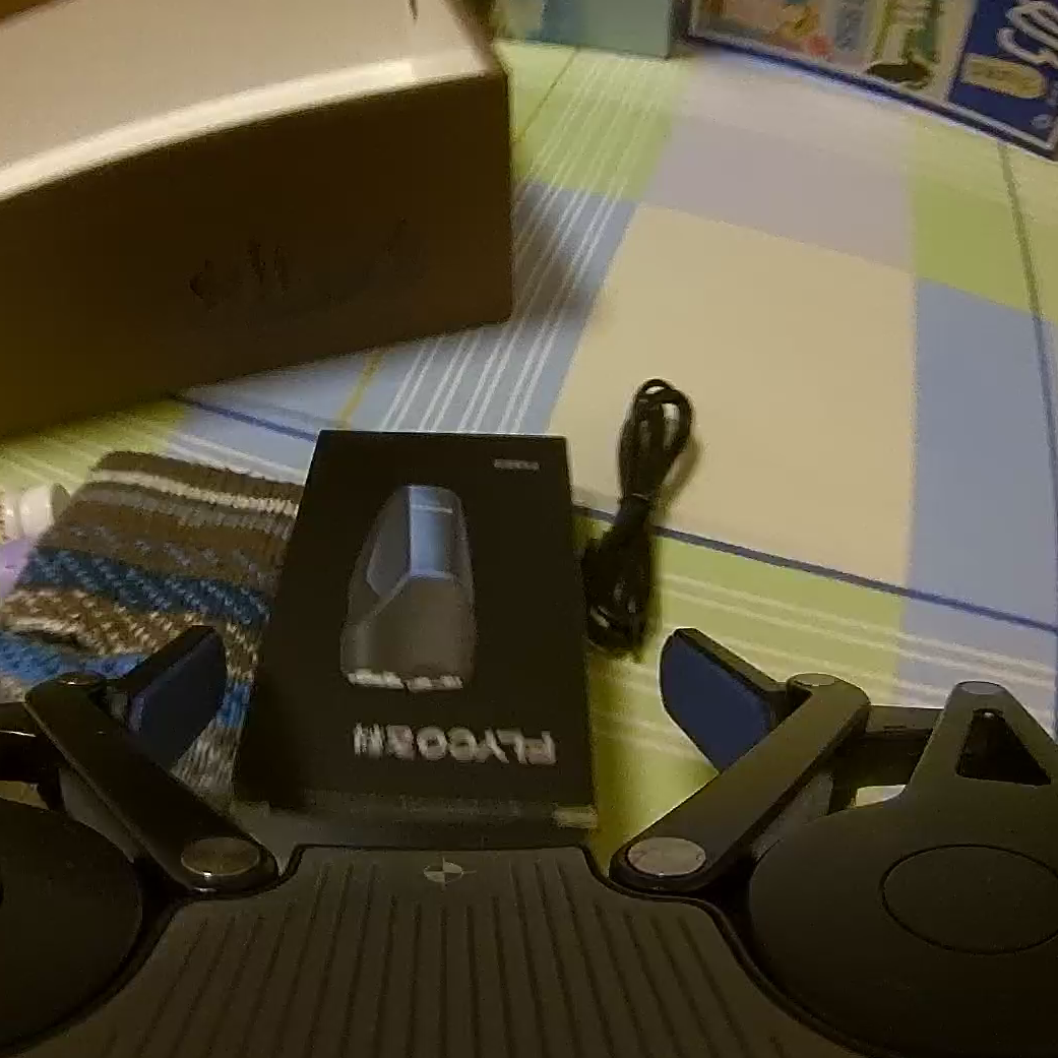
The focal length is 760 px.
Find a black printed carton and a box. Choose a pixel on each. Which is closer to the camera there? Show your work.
Black printed carton: at (435, 627), depth ≈ 18.3 cm
Box: at (120, 322), depth ≈ 25.3 cm
Depths: 18.3 < 25.3
Closer to the camera: black printed carton
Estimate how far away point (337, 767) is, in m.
0.155
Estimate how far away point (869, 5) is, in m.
0.368
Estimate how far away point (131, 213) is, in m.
0.216
